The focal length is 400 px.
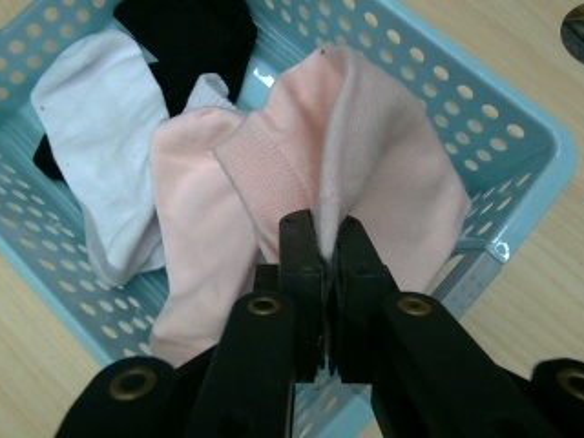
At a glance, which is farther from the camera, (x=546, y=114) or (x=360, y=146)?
(x=546, y=114)

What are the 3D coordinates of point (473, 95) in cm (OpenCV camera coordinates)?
(8.8, -5.9, 19.3)

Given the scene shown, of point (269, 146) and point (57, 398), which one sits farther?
point (57, 398)

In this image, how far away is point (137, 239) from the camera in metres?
0.217

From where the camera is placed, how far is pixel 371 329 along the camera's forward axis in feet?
0.252

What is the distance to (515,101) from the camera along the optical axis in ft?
0.584

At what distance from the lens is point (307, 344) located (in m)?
0.079

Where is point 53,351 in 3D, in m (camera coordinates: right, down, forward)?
(-0.150, 0.083, 0.244)

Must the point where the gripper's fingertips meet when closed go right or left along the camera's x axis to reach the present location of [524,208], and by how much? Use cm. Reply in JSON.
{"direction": "right", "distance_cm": 9.2}

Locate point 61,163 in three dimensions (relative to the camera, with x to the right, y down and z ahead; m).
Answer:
(-0.144, -0.035, 0.243)

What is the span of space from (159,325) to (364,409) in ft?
0.338

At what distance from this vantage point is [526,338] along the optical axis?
24.0 centimetres

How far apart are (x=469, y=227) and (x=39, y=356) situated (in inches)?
10.45

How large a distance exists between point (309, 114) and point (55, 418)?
0.243m

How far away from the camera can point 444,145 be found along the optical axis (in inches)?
9.35

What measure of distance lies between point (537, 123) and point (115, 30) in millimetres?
266

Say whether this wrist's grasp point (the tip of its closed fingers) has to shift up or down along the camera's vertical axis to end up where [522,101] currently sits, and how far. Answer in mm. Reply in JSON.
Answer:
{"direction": "up", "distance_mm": 59}

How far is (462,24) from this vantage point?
0.278 meters

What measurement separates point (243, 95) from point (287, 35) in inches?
1.98

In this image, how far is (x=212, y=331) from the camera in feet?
0.657

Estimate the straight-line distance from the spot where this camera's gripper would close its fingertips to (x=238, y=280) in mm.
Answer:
99

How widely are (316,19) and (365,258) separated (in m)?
0.197

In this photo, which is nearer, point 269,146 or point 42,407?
point 269,146

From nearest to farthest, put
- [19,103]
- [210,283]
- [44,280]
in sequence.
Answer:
[44,280] → [210,283] → [19,103]

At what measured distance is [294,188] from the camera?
129 mm

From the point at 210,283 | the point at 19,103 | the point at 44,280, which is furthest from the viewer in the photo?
the point at 19,103

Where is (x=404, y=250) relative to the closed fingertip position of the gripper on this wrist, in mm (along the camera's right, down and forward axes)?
(35, 5, 34)
